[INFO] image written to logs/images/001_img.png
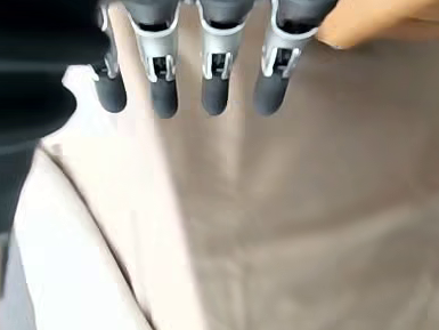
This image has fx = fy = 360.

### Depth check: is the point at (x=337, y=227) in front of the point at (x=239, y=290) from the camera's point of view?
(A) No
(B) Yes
A

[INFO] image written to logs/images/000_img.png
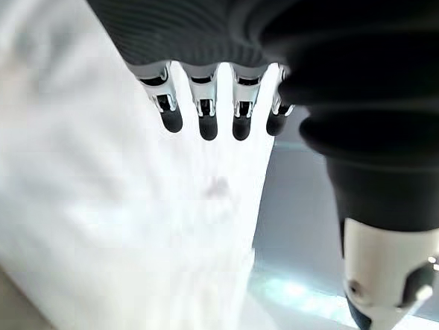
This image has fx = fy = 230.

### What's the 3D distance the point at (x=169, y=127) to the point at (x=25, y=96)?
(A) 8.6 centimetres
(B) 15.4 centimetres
A

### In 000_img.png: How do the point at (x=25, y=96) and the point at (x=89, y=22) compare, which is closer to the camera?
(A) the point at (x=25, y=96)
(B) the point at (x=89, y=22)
A

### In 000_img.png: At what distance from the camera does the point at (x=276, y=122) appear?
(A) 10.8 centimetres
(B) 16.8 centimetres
B

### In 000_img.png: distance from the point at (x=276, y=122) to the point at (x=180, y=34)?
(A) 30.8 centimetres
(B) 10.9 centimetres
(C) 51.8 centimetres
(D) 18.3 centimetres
B

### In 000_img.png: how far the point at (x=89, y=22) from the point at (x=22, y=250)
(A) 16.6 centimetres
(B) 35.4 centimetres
A

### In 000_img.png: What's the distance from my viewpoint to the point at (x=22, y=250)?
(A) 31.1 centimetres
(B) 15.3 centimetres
B

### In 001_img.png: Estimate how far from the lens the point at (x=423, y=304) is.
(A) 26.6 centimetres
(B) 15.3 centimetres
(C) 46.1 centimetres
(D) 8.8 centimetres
C

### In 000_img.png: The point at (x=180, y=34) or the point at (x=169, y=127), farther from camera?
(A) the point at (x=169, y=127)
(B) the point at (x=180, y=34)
A

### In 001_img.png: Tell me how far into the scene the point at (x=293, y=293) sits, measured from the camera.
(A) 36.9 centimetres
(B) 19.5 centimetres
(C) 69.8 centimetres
A

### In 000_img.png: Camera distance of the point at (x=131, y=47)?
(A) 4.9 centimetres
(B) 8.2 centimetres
B

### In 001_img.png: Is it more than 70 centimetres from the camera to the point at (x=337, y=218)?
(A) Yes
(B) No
B

